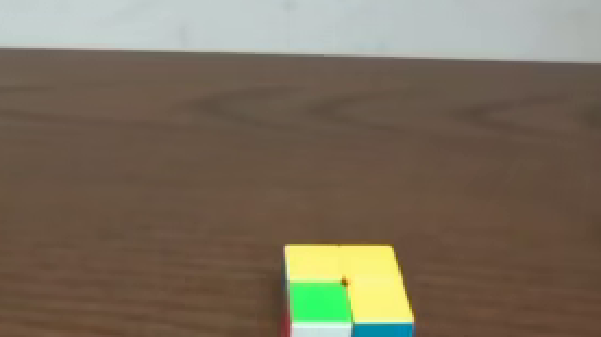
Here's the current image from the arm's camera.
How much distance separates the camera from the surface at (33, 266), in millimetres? 368
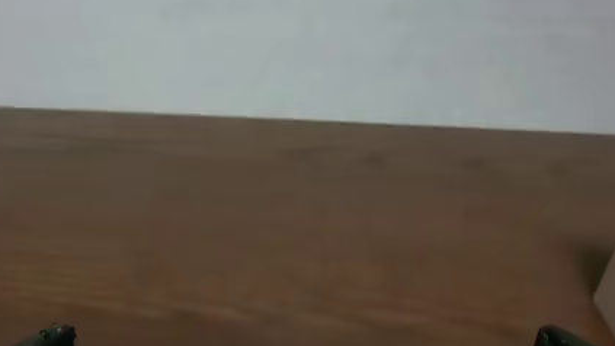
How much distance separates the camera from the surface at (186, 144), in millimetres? 552
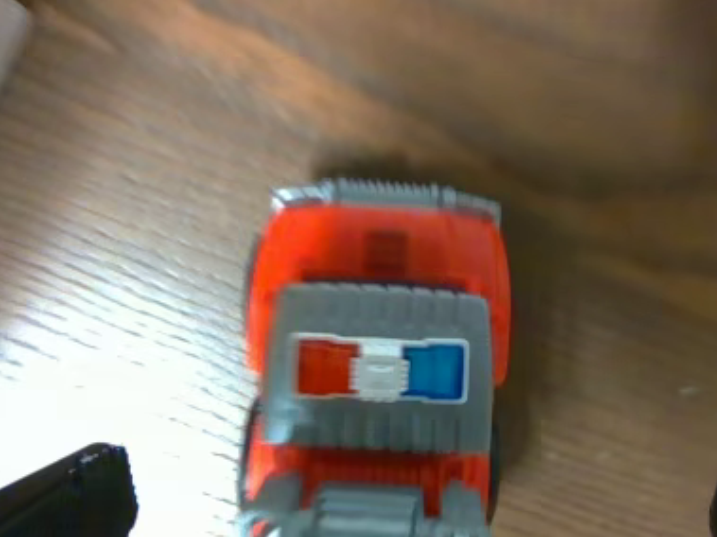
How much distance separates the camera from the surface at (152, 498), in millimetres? 178
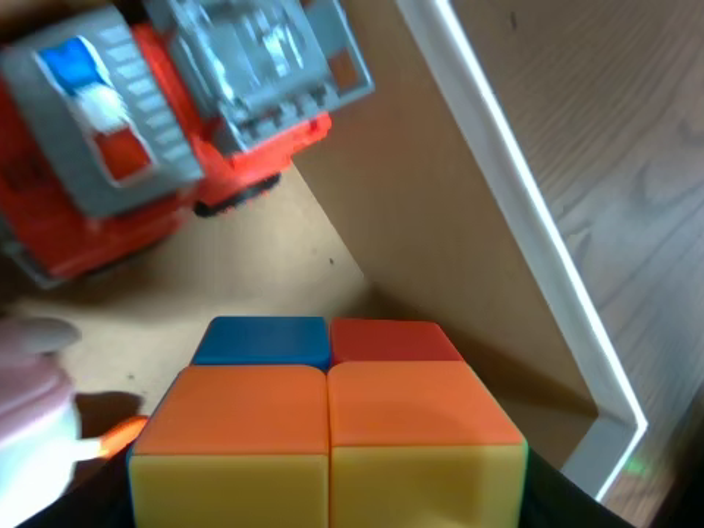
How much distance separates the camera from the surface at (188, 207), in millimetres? 129
